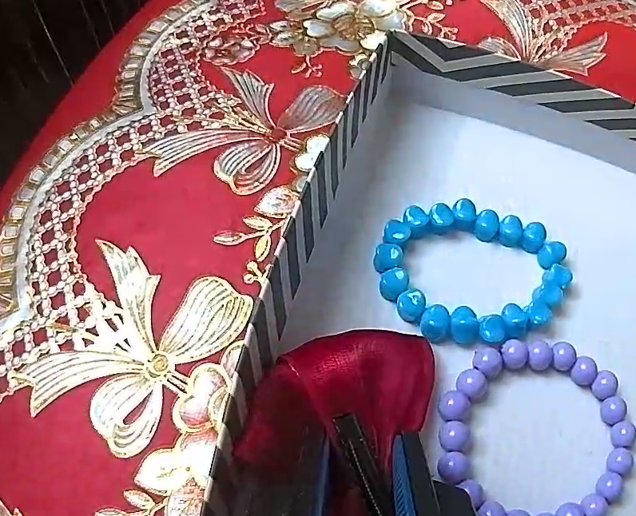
pixel (387, 40) to pixel (80, 290) straight line (mm)	148
farther item, pixel (330, 413) vs pixel (80, 290)	pixel (80, 290)
depth of pixel (463, 512) (mm)	80
straight-line distance pixel (354, 371) to pixel (463, 512) (mm)	50
